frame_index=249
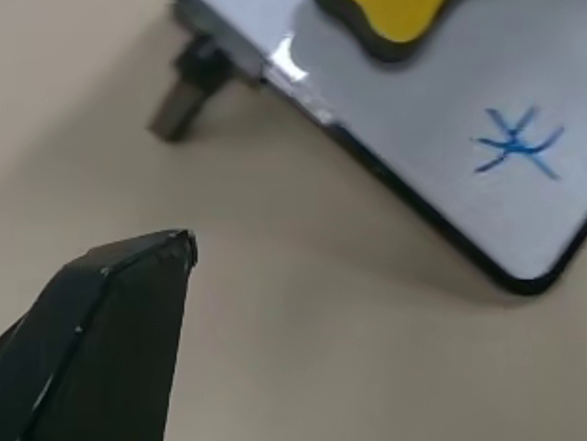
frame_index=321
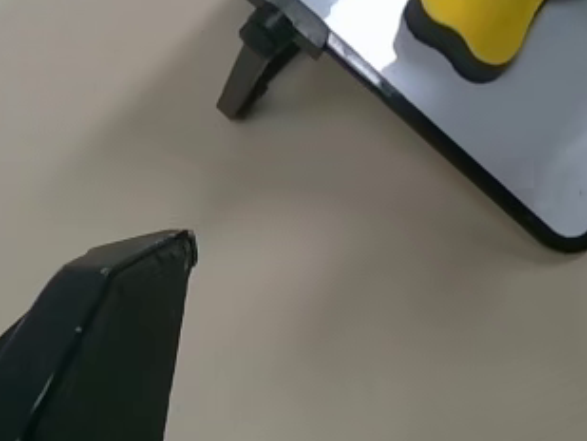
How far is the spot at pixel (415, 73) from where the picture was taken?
21.2 centimetres

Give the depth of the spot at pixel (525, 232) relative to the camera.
23.0 centimetres

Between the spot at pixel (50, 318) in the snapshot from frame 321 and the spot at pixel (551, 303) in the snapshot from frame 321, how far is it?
17.7 centimetres

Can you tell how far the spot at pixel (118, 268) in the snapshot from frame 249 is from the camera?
8.0 centimetres

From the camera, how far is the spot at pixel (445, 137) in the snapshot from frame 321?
20.9 centimetres

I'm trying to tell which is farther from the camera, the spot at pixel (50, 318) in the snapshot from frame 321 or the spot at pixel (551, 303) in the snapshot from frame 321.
the spot at pixel (551, 303) in the snapshot from frame 321

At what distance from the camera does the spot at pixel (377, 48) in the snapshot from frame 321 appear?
21.2 centimetres

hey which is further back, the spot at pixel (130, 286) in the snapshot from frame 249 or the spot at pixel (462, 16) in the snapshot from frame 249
the spot at pixel (462, 16) in the snapshot from frame 249

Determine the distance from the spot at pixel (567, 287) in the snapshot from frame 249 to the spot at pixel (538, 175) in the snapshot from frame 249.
3.5 centimetres

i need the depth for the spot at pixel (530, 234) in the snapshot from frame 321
20.9 centimetres

